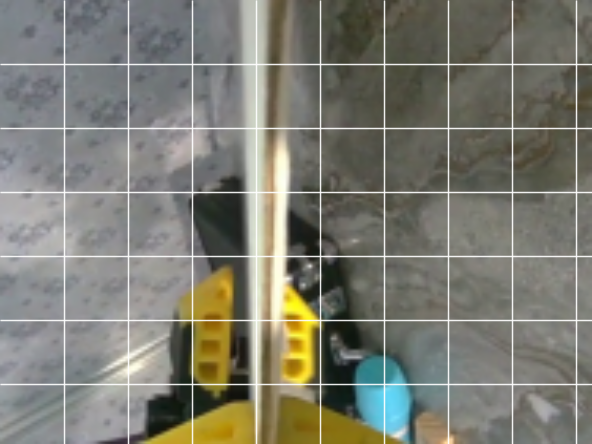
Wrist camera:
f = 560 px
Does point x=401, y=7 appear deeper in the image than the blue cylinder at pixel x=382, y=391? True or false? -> False.
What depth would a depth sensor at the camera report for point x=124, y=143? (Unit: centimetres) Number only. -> 60.3
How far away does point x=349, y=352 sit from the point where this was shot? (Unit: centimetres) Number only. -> 50.4
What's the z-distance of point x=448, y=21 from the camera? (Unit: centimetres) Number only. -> 25.8
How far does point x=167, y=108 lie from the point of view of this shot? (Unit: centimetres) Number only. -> 60.6
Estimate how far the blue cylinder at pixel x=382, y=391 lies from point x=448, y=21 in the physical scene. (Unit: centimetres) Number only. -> 29.8
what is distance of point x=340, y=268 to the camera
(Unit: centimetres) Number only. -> 49.4
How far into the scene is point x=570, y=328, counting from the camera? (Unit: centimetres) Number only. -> 28.4
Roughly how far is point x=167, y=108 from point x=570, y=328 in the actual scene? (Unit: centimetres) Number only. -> 45.8
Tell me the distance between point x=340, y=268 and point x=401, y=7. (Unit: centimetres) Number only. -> 25.9
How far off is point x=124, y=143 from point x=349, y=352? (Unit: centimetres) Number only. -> 32.5
